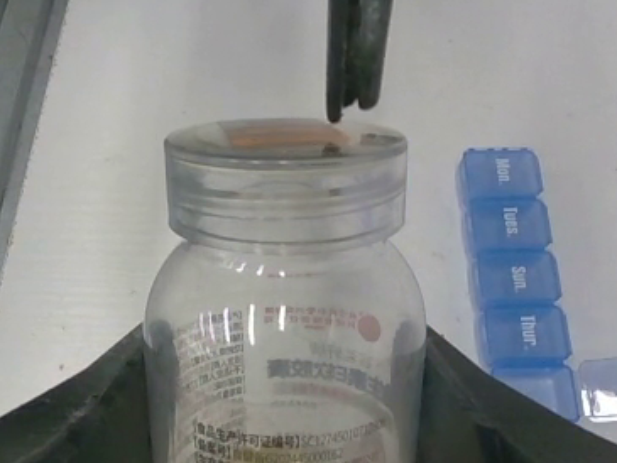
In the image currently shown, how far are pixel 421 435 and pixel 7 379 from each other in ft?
0.85

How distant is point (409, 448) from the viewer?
0.379 feet

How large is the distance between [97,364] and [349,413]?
0.147 feet

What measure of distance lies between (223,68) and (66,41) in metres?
0.10

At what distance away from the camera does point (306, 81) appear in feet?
1.28

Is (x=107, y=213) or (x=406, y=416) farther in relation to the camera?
(x=107, y=213)

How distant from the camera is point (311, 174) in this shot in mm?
92

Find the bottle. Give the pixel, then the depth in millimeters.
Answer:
[288, 406], 98 millimeters

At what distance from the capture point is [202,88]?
387mm

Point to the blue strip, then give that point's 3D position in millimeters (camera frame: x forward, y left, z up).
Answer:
(519,271), at (320, -102, -19)

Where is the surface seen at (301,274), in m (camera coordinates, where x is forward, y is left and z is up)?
(0.096, 0.001, -0.006)

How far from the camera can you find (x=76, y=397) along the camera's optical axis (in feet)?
0.32

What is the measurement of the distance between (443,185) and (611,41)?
15.0 centimetres

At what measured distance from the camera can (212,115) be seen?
379 mm

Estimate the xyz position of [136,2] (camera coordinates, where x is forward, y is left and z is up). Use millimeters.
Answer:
(412, 108, 143)

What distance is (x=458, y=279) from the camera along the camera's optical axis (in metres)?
0.34

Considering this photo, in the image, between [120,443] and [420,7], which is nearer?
[120,443]

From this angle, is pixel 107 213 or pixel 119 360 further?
pixel 107 213

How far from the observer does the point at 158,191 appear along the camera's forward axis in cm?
35.8
